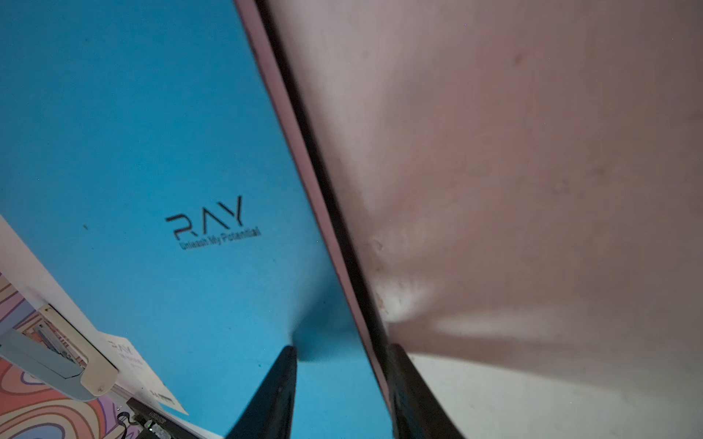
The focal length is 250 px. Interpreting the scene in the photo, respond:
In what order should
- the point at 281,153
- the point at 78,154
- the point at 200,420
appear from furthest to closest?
1. the point at 200,420
2. the point at 78,154
3. the point at 281,153

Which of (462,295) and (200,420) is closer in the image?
(462,295)

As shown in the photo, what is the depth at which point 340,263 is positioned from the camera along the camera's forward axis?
8.0cm

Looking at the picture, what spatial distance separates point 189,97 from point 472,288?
0.094 m

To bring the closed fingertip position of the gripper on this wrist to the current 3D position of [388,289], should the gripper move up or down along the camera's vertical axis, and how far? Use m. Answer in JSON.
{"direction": "up", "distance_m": 0.026}

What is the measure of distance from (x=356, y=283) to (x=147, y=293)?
0.108 meters

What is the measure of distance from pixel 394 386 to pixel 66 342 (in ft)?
1.696

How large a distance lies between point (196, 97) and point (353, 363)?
9.7 cm

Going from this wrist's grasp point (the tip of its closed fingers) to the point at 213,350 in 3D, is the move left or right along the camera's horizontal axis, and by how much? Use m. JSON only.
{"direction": "left", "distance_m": 0.065}

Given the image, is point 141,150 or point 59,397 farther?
point 59,397

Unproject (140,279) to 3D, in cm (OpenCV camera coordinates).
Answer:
(-9.7, 2.8, 11.9)

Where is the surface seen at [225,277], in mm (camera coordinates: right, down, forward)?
(-45, 21, 96)

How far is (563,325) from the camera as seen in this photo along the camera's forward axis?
68 millimetres

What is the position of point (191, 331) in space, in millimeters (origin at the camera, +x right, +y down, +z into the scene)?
(-76, 54, 126)

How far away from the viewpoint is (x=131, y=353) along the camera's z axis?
0.187m

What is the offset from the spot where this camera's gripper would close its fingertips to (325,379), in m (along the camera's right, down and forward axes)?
(-0.005, 0.015, 0.013)

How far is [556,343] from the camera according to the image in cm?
7.2

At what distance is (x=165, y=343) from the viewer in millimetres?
147

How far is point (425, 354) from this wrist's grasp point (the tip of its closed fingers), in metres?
0.034

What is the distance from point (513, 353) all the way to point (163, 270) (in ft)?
0.451

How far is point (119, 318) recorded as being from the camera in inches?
6.11

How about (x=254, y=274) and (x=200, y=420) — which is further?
(x=200, y=420)

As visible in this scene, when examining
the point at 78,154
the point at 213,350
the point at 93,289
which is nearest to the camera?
the point at 78,154

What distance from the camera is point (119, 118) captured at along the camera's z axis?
0.247ft

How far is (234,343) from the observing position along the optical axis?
4.62 inches

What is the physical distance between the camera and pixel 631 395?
70 mm

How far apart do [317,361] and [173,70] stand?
0.345ft
